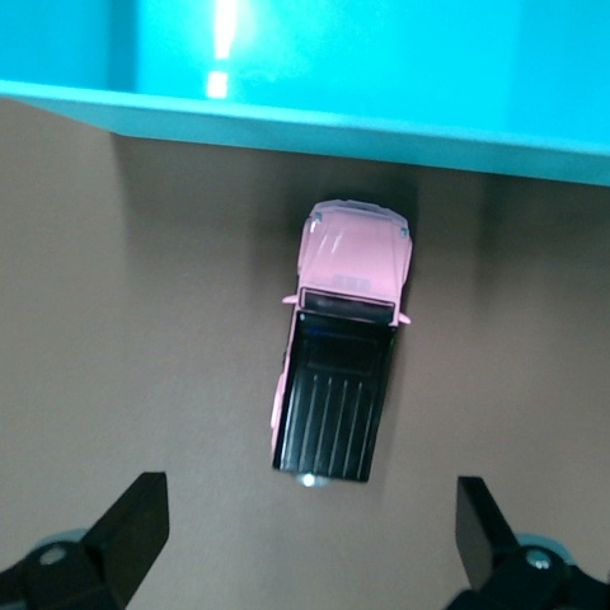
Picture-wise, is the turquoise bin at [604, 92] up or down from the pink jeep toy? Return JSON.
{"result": "up"}
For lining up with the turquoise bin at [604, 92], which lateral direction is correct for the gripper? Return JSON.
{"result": "right"}
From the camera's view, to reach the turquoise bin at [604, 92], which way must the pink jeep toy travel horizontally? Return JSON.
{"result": "right"}
